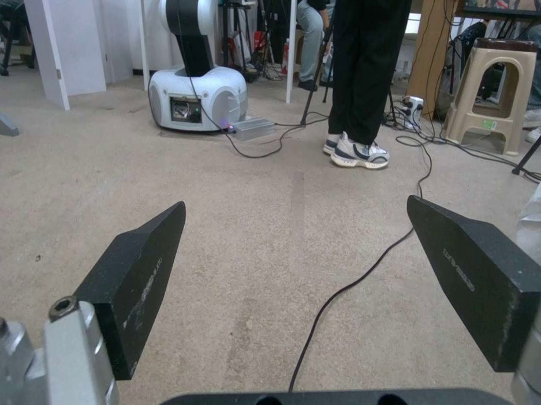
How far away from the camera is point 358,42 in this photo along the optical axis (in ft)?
3.889

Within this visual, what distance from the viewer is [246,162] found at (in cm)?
123.5

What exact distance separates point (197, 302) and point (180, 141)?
0.904m

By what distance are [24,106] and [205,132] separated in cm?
116.1

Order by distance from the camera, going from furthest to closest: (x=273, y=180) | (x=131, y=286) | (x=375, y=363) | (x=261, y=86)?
(x=261, y=86), (x=273, y=180), (x=375, y=363), (x=131, y=286)

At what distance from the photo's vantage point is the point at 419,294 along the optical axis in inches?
27.29

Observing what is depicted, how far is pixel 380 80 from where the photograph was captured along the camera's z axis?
3.676 ft

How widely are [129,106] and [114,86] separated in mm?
555

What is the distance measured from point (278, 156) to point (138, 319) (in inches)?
49.22

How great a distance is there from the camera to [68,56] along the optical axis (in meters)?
1.891

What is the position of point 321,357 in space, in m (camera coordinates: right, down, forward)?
(0.101, 0.229, 0.550)

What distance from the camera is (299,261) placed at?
2.505 feet

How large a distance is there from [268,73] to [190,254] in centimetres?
257.6

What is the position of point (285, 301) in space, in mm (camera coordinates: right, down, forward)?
(35, 173, 653)

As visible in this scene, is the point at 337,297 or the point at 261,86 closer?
the point at 337,297

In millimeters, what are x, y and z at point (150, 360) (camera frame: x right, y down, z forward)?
(-224, 221, 521)

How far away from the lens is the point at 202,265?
2.390ft

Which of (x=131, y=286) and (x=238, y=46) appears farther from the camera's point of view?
(x=238, y=46)

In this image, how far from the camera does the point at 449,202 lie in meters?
1.068

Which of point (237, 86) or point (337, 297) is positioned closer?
point (337, 297)

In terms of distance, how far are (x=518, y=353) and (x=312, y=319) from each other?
561 mm

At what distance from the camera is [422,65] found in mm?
1966

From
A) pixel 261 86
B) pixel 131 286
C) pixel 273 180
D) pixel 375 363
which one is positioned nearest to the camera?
pixel 131 286
